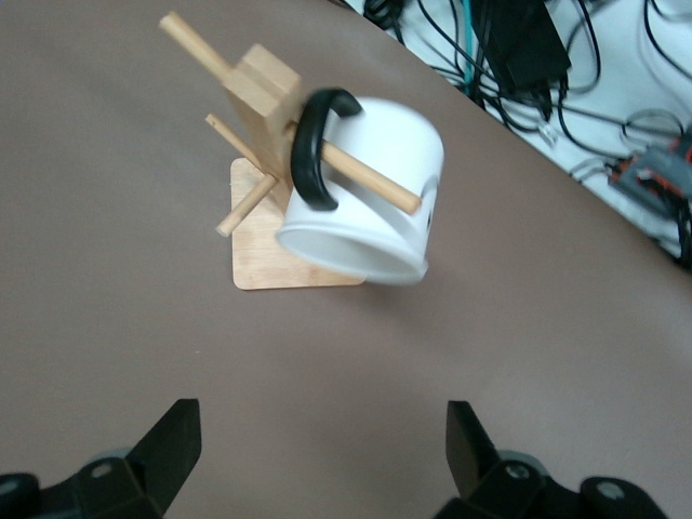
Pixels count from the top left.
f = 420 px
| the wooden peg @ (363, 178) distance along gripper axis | 1.5 inches. |
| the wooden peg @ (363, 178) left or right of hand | Right. |
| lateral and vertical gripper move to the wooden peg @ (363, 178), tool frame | 0.7 inches to the right, 3.9 inches up. |
